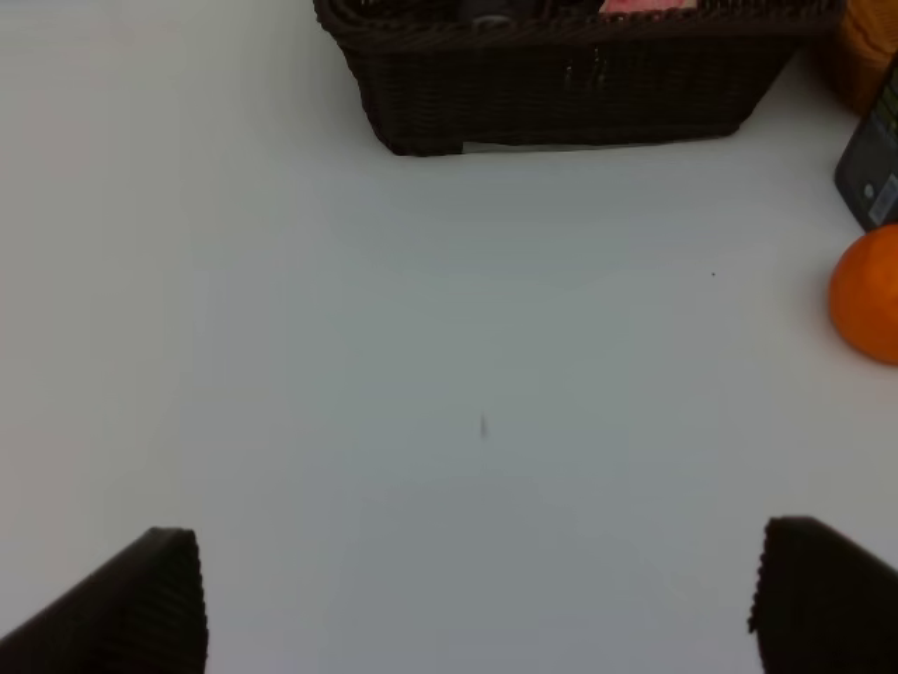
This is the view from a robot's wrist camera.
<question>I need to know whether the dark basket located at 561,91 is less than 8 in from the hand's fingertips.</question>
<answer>No.</answer>
